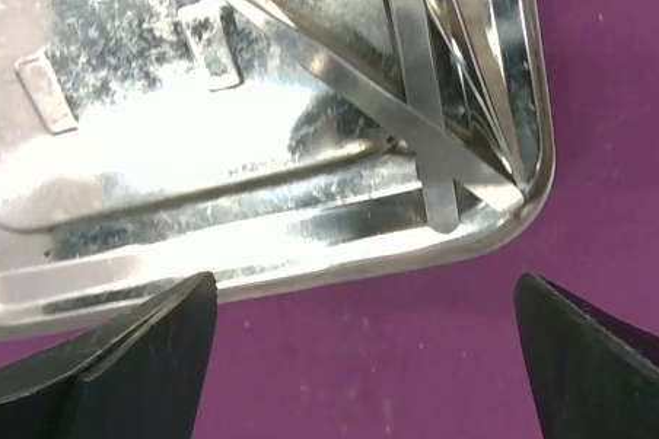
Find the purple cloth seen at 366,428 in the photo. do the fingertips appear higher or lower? higher
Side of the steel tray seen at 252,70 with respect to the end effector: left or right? left
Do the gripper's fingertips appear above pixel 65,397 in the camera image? yes
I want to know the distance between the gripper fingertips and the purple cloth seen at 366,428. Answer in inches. approx. 4.6 inches
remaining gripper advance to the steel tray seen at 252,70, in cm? approx. 6.4 centimeters
